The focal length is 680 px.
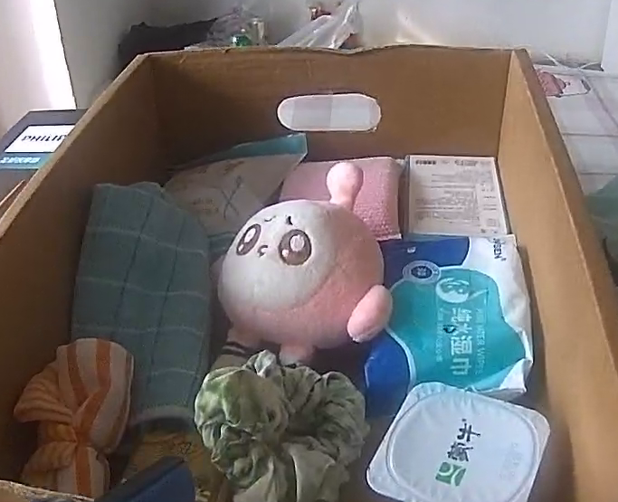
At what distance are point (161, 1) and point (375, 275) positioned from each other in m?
1.957

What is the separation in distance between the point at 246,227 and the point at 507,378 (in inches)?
6.60

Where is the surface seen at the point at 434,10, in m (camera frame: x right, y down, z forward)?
(0.367, -0.749, 1.975)

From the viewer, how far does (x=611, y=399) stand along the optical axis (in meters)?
0.218

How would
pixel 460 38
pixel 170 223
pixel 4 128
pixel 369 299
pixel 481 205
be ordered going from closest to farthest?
pixel 369 299, pixel 170 223, pixel 481 205, pixel 4 128, pixel 460 38

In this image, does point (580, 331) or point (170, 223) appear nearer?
point (580, 331)

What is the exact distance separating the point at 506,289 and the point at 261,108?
261 mm

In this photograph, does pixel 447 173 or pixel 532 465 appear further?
pixel 447 173

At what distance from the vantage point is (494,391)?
30.5cm

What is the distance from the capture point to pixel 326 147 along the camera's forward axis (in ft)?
1.738

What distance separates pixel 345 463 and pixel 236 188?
0.712 feet

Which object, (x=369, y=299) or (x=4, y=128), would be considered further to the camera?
(x=4, y=128)

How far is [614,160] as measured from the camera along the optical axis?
1.835 ft

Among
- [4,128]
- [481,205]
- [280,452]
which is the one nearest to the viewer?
[280,452]

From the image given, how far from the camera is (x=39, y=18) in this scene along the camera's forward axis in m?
1.531

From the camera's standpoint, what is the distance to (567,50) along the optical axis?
6.480 feet

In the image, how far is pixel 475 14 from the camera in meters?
1.964

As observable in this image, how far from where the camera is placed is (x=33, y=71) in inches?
63.88

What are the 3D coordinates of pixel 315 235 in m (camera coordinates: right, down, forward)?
(0.003, -0.008, 0.359)

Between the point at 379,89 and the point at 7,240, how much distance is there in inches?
11.65

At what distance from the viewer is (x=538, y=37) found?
197.3 cm

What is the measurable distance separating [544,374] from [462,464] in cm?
8.9

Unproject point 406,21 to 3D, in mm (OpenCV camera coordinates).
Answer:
(286, -720, 2014)
